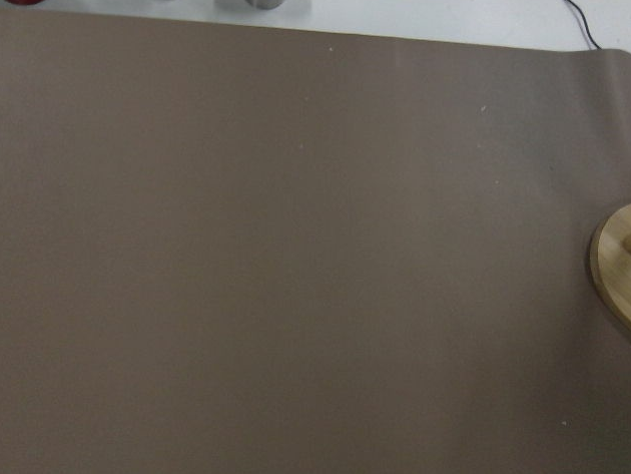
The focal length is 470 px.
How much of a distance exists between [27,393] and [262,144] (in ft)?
0.877

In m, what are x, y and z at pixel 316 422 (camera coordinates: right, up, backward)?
(0.000, -0.139, -0.350)

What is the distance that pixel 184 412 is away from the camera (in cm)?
33.6

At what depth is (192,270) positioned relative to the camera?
1.231 feet

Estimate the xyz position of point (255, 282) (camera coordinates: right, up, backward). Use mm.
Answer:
(-49, -37, -380)

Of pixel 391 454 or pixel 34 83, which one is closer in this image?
pixel 391 454

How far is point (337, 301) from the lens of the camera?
0.387 m

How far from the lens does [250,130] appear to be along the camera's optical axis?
1.410ft

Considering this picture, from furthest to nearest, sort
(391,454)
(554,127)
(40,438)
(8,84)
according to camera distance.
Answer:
(554,127), (8,84), (391,454), (40,438)

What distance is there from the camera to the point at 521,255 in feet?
1.426

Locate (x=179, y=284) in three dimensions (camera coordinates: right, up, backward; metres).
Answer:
(-0.108, -0.037, -0.370)

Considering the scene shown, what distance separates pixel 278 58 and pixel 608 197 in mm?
360

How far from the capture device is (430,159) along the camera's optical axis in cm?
45.0

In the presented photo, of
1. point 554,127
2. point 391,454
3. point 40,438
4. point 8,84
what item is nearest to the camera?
point 40,438

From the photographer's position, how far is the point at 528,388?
0.393 metres

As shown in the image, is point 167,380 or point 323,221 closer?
point 167,380

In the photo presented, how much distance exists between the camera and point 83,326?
0.347 m

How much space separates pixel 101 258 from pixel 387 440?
0.864ft

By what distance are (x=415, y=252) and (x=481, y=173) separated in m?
0.111

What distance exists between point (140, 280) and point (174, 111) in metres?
0.159

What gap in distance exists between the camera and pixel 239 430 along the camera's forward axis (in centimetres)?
33.8

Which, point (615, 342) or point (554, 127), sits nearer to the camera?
point (615, 342)

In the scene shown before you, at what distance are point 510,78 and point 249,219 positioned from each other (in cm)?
32.2
